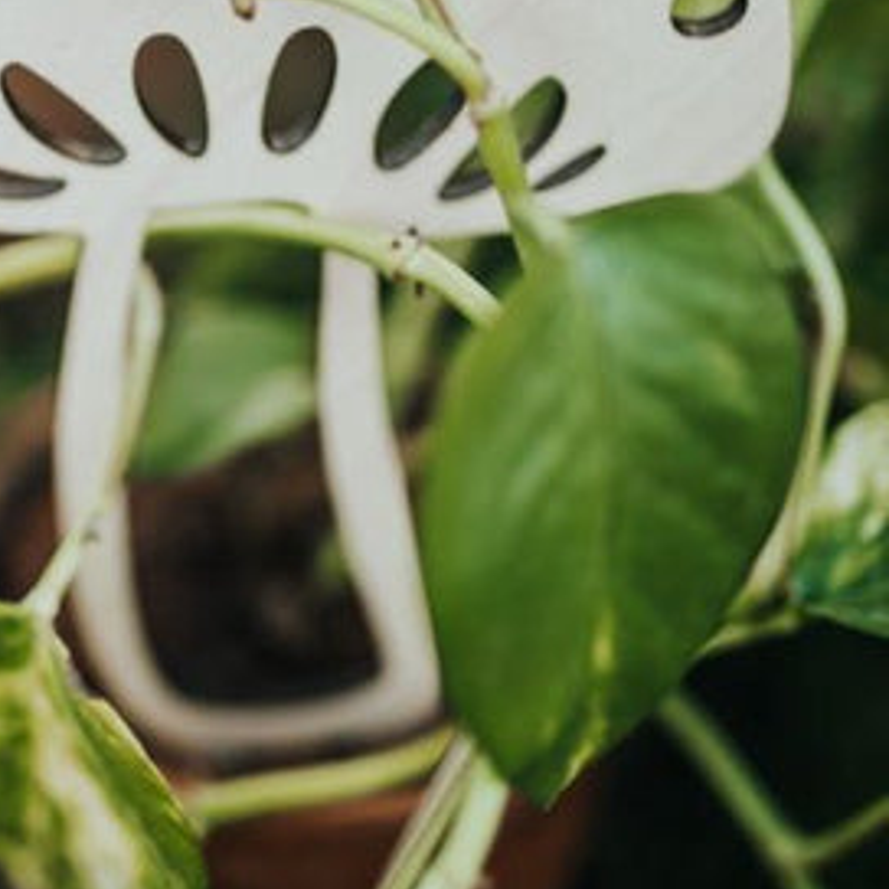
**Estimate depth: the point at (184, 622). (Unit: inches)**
19.3 in.

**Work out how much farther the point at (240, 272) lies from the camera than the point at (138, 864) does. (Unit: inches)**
5.9 in.

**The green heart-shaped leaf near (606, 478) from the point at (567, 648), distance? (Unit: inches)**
0.7 in.

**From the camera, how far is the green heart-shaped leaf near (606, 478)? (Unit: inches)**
12.7 in.

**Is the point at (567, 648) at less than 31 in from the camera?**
Yes.

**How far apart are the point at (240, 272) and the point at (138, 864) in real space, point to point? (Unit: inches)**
6.4 in.

